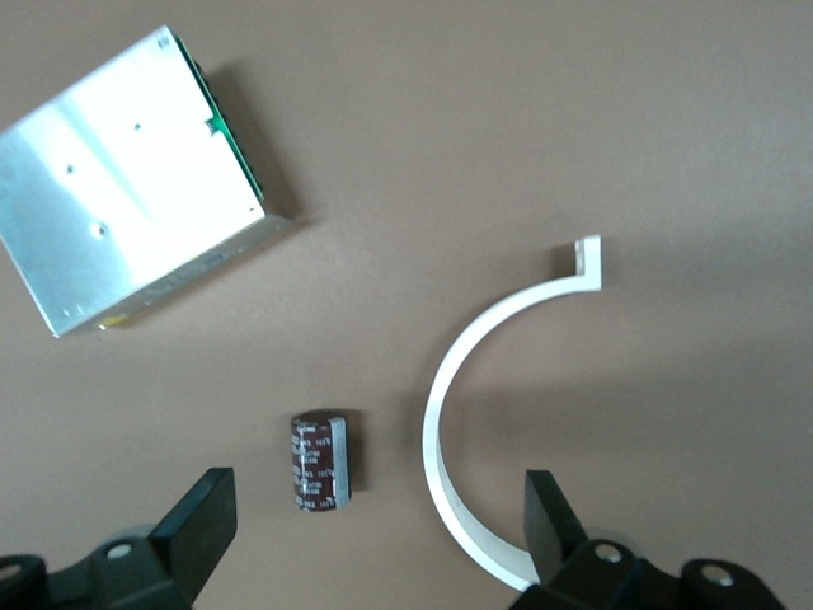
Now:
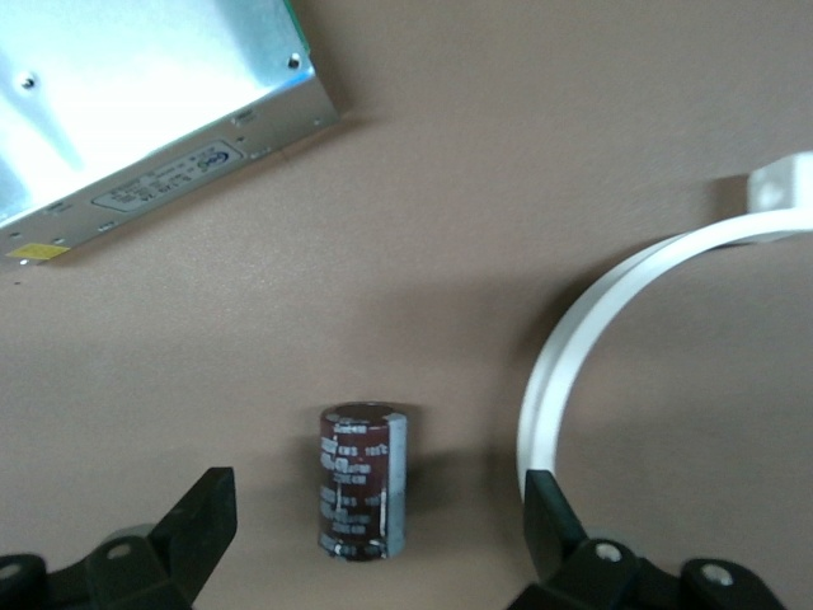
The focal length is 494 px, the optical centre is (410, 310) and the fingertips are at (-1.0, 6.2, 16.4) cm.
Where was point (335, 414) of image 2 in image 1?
[298, 420]
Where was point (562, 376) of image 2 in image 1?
[437, 391]
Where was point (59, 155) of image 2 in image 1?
[121, 269]
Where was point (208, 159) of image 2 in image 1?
[210, 259]
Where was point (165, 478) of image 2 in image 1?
[197, 461]
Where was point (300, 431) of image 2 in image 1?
[283, 427]
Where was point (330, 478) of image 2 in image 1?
[297, 459]
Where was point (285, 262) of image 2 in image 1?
[265, 319]
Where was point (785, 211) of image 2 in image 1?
[579, 278]
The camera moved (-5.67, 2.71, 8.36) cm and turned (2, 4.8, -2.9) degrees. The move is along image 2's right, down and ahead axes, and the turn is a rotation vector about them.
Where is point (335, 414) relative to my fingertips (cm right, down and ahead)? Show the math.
In image 1: (298, 420)
Lens distortion: small
Without the rotation = (298, 420) rotated by (-2, -4.8, 2.9) degrees = (246, 434)
Shift in x = 246 - 335 = -89 px
Pixels from centre = 246 - 410 = -164 px
Depth = (focal length · move right - pixels from centre · move ahead) / shift = (494 · (-5.67) - (-164) · 8.36) / (-89) = (-2800.98 - (-1371.04)) / (-89) = -1429.94 / (-89) = 16.1 cm
Right of the camera = (x - centre x) · depth / focal length = (335 - 410) · 16.1 / 494 = -2.4 cm
Down from the camera = (y - centre y) · depth / focal length = (414 - 310) · 16.1 / 494 = 3.4 cm
From the fingertips = (right, down, depth) - fingertips = (-2.4, 3.4, 16.1) - (-1.0, 6.2, 16.4) = (-1.4, -2.8, -0.3) cm
Between the fingers? no
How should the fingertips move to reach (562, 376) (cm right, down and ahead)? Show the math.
In image 1: (437, 391)
Lens distortion: small
Without the rotation = (437, 391) rotated by (-2, -4.8, 2.9) degrees = (391, 409)
Shift in x = 391 - 562 = -171 px
Pixels from centre = 391 - 410 = -19 px
Depth = (focal length · move right - pixels from centre · move ahead) / shift = (494 · (-5.67) - (-19) · 8.36) / (-171) = (-2800.98 - (-158.84)) / (-171) = -2642.14 / (-171) = 15.5 cm
Right of the camera = (x - centre x) · depth / focal length = (562 - 410) · 15.5 / 494 = 4.8 cm
Down from the camera = (y - centre y) · depth / focal length = (376 - 310) · 15.5 / 494 = 2.1 cm
From the fingertips = (right, down, depth) - fingertips = (4.8, 2.1, 15.5) - (-1.0, 6.2, 16.4) = (5.8, -4.1, -0.9) cm
Between the fingers? no
